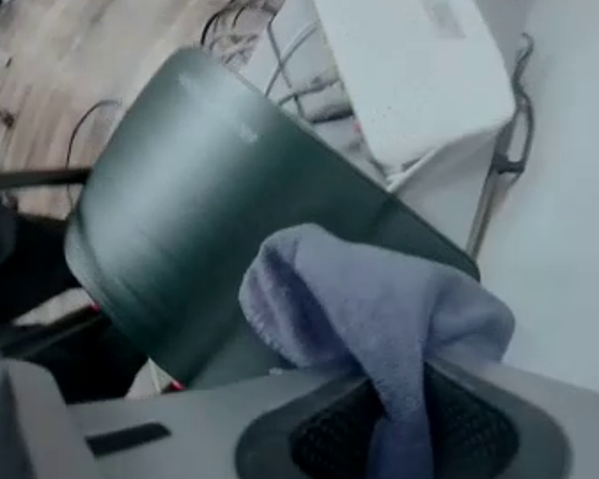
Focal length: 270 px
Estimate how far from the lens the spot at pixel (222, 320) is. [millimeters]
Looks like 161mm.
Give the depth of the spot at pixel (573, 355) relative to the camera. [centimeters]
Its depth is about 8.7cm.
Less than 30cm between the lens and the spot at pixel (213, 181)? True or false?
True
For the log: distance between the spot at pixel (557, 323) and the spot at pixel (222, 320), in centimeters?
Looks like 19.8cm.
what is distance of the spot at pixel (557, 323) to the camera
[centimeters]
Around 10.5cm.
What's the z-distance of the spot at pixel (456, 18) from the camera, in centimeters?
Approximately 13.2cm.
